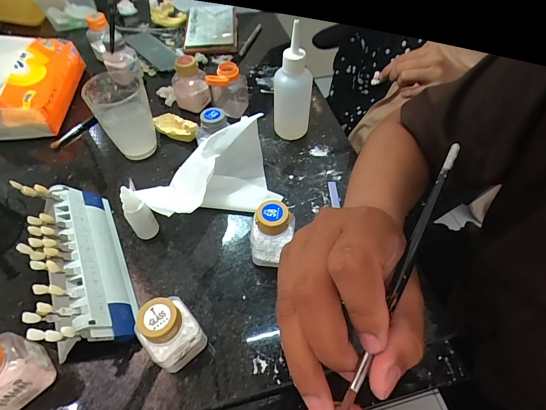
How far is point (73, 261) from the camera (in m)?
0.285
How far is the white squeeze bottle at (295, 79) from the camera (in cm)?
40.2
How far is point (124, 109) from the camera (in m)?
0.372
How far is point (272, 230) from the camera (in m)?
0.295
